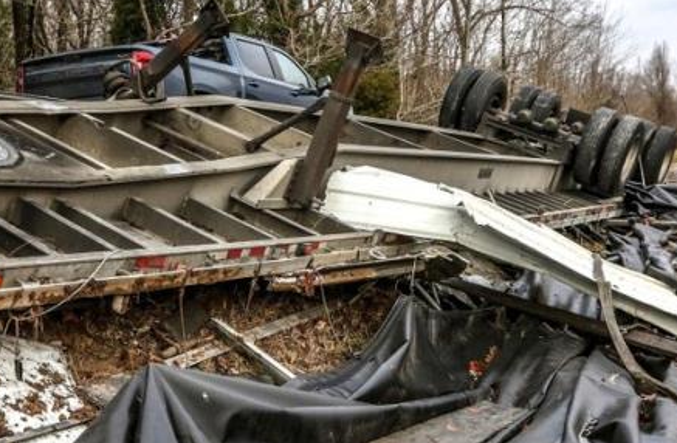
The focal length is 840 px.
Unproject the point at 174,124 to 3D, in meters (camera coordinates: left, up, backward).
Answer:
(1.25, 0.74, -6.54)

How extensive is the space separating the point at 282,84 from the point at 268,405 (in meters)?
8.88

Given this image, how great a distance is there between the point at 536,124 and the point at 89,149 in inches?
236

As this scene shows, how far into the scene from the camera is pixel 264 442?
3.15 m

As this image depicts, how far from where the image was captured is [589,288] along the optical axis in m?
4.99

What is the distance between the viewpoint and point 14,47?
15673mm

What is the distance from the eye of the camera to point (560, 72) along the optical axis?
1468 inches

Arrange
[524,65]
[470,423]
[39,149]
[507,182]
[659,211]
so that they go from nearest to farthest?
[470,423] → [39,149] → [507,182] → [659,211] → [524,65]

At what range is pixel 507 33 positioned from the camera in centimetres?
2870

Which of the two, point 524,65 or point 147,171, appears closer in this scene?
point 147,171

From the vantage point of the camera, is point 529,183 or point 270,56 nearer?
point 529,183

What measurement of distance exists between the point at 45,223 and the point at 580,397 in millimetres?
2777

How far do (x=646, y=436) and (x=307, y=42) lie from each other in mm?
16453

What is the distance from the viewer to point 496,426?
388cm

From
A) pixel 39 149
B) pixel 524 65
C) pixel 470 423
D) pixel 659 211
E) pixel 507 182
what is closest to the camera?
pixel 470 423

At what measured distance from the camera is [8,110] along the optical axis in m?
5.38

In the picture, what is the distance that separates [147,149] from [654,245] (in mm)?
5740

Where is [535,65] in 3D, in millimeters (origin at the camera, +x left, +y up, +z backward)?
(-7686, 6073, -32833)

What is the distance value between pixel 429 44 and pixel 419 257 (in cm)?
2056

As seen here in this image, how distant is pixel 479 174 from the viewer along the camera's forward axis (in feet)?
26.5

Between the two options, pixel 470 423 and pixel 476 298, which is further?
pixel 476 298

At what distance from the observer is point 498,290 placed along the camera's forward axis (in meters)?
5.44

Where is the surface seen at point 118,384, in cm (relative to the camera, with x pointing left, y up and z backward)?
(100, -74, -384)
